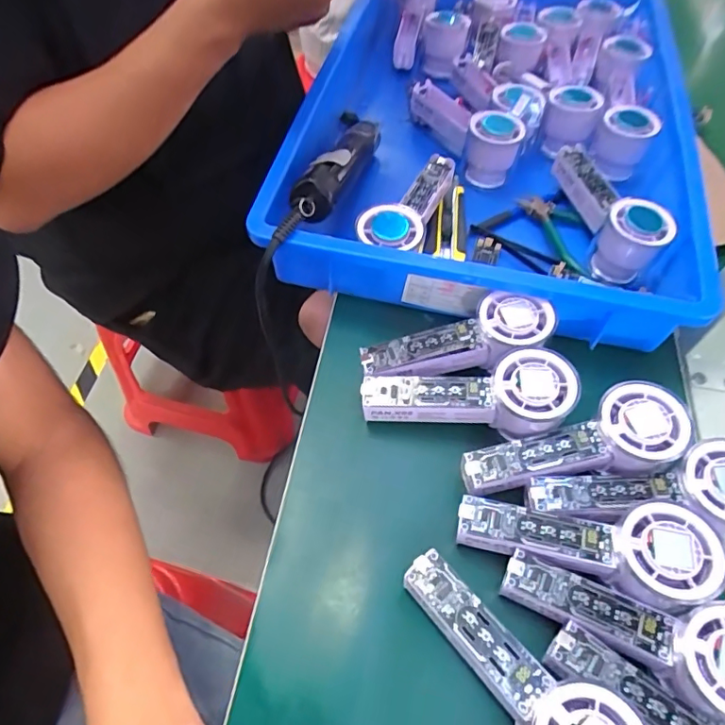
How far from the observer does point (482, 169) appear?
0.550 metres

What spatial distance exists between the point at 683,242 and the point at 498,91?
25.3cm

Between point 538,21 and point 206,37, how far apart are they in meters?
0.444

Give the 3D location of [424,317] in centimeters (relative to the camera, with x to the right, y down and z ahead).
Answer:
(5.5, -4.0, 47.0)

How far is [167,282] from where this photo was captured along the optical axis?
0.640 m

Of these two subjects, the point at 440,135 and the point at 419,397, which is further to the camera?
the point at 440,135

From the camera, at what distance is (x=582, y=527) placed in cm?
32.6

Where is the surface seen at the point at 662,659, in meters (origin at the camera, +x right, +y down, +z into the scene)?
(0.163, 0.162, 0.288)

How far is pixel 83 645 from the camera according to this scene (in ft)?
0.989

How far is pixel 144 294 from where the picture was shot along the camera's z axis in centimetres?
66.4

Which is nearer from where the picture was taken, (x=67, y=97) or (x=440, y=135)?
(x=67, y=97)

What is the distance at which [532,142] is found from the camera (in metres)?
0.594

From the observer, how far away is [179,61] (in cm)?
46.9

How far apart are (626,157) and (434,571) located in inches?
18.88

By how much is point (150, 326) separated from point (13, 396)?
386 mm

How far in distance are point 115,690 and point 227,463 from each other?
0.928 metres

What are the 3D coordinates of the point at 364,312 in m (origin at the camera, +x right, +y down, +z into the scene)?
(0.002, -0.045, 0.481)

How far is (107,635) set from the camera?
0.990 ft

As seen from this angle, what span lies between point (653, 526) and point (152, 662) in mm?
300

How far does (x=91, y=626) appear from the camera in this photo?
0.305 m

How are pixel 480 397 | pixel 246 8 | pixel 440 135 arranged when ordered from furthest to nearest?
1. pixel 440 135
2. pixel 246 8
3. pixel 480 397

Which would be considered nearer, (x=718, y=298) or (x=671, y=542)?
(x=671, y=542)

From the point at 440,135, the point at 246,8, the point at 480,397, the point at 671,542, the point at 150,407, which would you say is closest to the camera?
the point at 671,542
